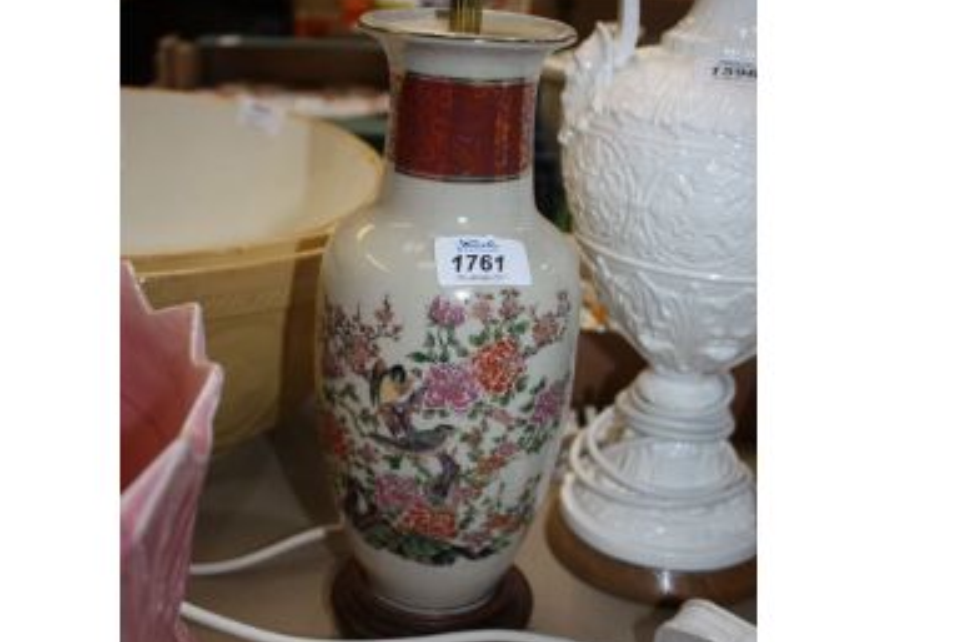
The image puts point <481, 148> at a depth of 73.4 cm.
The wooden lamp base at <645, 575> is at a depth of 85.6 cm.
From the lens, point <525, 253> is about 73.9 cm away.
Between point <261, 303> and the wooden lamp base at <645, 575>, the distance is 21.4 cm.
The image puts point <261, 303> at a depth of 82.6 cm.
